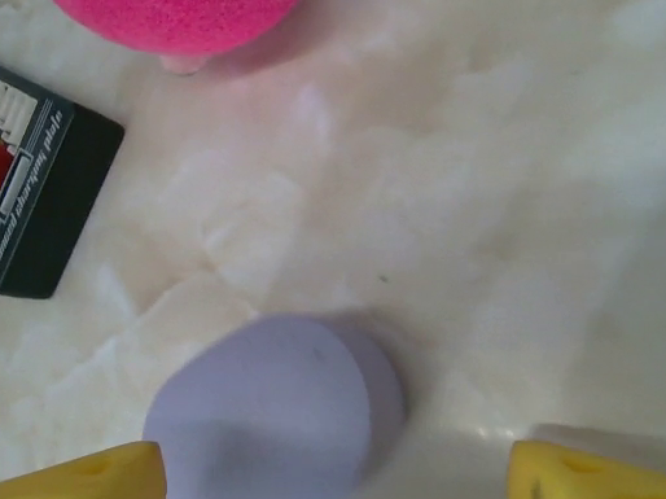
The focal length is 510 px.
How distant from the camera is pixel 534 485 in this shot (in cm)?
8.1

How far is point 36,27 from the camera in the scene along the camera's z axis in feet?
0.71

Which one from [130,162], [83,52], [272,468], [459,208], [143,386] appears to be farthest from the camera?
[83,52]

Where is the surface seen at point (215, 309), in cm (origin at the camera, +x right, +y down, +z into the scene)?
(-3.3, 1.7, 14.1)

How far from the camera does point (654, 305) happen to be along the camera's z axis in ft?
0.30

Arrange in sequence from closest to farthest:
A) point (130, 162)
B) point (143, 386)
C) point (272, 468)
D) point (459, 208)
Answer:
point (272, 468)
point (459, 208)
point (143, 386)
point (130, 162)

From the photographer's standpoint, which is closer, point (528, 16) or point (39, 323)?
point (528, 16)

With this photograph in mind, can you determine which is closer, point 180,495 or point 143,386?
point 180,495

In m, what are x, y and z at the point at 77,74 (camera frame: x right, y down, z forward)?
(-0.097, -0.066, 0.195)

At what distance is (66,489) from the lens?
7.0cm

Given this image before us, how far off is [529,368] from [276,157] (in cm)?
8.4

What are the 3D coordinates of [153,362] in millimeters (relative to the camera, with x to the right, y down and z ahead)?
(-53, 33, 148)

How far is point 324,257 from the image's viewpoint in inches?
5.02

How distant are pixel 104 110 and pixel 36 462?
12.2cm

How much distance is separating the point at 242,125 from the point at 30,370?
4.51 inches

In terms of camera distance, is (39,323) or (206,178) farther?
(39,323)

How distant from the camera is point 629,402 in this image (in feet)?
0.30

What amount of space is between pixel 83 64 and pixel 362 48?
0.390 ft

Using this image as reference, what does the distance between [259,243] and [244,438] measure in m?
0.06

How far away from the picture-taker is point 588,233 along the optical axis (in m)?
0.10

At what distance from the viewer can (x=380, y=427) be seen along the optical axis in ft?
0.30

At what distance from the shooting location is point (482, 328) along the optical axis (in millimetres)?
106
